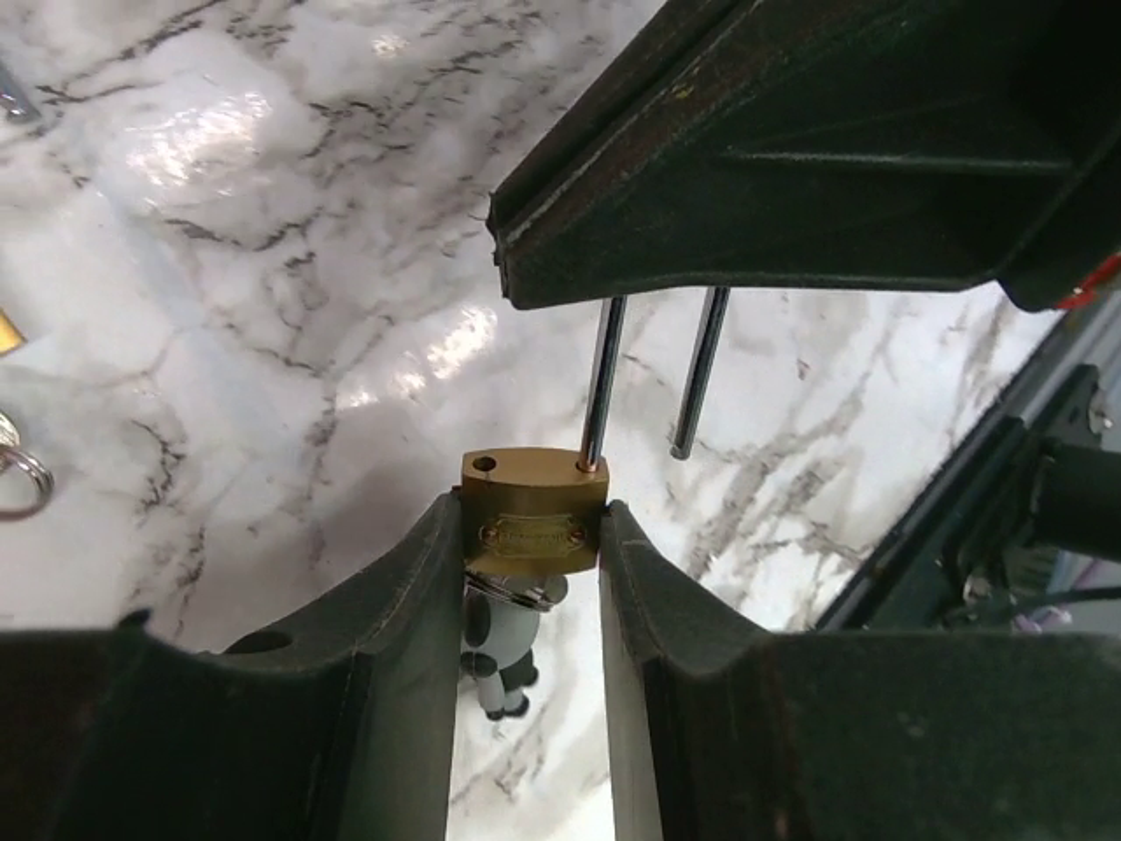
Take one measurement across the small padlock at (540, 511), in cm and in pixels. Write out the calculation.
Real span ≈ 2.8 cm
Endpoints: (463, 511), (603, 511)
Span in the image = 603 - 463 = 140 px
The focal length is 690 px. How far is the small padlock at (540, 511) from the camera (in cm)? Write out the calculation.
Distance from the camera = focal length · real span / span in the image = 690 · 2.8 / 140 = 13.8 cm
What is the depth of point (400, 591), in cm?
9.1
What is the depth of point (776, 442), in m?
0.264
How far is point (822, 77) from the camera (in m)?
0.085
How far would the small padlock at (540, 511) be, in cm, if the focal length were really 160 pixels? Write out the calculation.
Distance from the camera = focal length · real span / span in the image = 160 · 2.8 / 140 = 3.2 cm
